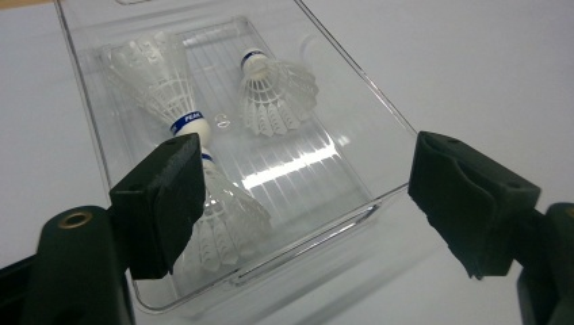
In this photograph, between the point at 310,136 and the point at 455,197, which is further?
the point at 310,136

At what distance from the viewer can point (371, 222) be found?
0.719 ft

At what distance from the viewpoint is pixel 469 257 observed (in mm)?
81

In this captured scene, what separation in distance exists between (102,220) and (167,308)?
12.8 cm

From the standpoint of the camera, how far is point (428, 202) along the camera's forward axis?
9.4 cm

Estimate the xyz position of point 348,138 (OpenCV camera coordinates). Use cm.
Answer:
(5.3, -2.1, 25.6)

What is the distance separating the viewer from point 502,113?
29.7 cm

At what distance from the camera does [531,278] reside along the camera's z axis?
0.065m

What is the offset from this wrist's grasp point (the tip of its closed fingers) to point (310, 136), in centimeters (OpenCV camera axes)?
(1.5, -1.8, 14.4)

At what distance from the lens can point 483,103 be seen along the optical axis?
0.985ft

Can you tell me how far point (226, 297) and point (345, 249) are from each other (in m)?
0.086

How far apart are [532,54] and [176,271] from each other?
0.454m

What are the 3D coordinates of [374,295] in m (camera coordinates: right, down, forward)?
(0.058, 0.088, 0.194)

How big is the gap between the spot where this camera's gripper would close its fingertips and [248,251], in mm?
114

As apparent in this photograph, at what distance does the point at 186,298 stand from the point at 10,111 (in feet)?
0.675

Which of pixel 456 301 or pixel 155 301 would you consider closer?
pixel 155 301

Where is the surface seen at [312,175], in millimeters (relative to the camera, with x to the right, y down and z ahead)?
(20, 10, 233)

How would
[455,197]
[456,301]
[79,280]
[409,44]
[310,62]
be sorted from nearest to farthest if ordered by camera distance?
[79,280]
[455,197]
[456,301]
[310,62]
[409,44]

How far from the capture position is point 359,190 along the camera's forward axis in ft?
0.759

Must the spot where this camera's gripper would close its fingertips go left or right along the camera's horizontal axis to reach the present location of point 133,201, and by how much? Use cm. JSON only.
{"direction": "left", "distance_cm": 4.2}

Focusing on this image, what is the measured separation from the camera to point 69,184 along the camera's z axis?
206 millimetres

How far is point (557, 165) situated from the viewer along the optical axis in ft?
0.882

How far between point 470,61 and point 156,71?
333 millimetres

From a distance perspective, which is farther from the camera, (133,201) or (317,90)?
(317,90)

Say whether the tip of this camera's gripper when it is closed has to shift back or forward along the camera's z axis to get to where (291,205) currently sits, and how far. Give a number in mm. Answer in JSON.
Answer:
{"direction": "forward", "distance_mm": 110}

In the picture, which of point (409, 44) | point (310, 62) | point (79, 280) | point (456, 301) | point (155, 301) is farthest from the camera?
point (409, 44)

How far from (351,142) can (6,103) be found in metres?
0.282
